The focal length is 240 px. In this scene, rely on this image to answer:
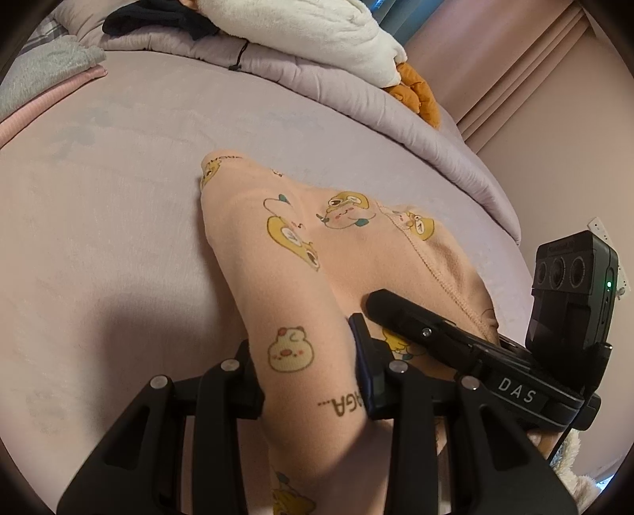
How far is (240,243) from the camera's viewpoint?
10.1cm

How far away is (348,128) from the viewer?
1.282 ft

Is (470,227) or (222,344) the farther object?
(470,227)

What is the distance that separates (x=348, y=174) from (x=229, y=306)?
0.733 feet

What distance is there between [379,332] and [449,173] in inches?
22.65

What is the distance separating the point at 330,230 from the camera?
0.161 meters

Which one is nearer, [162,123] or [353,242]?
[353,242]

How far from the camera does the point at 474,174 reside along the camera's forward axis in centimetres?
54.6

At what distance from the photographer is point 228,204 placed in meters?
0.118

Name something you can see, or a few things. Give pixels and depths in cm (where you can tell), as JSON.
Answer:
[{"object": "lilac bed sheet", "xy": [99, 222]}, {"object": "small peach garment", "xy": [277, 254], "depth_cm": 9.8}]

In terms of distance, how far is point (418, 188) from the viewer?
0.396 meters

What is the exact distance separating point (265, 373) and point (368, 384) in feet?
0.115

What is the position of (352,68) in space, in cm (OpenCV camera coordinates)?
(7.3, -40.5, 39.5)

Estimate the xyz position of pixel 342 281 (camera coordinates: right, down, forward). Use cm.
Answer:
(1.5, 1.2, 14.2)

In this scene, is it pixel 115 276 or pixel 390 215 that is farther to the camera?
pixel 390 215

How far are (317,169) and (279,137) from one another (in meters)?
0.066

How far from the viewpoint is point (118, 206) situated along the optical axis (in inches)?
4.97

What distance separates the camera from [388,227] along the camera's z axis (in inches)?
6.33
